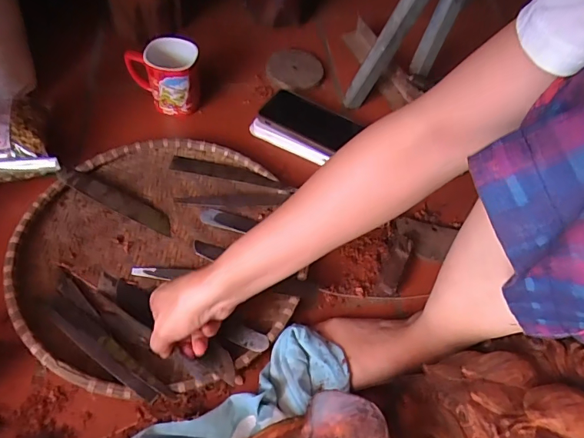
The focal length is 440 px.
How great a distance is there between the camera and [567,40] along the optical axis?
20.9cm

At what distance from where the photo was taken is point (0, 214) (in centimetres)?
58.8

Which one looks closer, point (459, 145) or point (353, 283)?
point (459, 145)

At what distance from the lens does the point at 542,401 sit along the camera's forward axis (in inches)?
11.51

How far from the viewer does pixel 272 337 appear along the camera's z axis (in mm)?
485

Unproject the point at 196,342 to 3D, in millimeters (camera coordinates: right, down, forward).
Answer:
(-92, 119, 431)

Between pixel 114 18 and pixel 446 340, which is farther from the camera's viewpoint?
pixel 114 18

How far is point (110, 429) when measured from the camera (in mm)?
446

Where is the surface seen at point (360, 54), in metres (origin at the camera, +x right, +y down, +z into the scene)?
(0.128, -0.309, 0.834)

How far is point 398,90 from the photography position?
73.4 cm

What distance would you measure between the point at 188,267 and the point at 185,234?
0.05m

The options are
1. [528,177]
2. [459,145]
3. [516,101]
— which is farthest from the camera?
[459,145]

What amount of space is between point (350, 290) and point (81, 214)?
35.8 centimetres

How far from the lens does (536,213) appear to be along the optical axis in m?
0.18

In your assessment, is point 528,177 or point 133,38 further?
point 133,38

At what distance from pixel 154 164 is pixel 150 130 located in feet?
0.45

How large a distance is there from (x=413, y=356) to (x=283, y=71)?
52.2 centimetres

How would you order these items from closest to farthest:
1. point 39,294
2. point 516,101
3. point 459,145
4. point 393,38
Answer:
point 516,101
point 459,145
point 39,294
point 393,38

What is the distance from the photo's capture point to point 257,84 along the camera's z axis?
29.07 inches

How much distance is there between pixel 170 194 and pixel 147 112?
0.606 feet

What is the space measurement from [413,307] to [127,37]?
0.69 meters

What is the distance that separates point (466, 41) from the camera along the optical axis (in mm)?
652

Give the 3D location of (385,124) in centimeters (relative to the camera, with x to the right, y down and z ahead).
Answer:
(7.3, -7.3, 34.5)
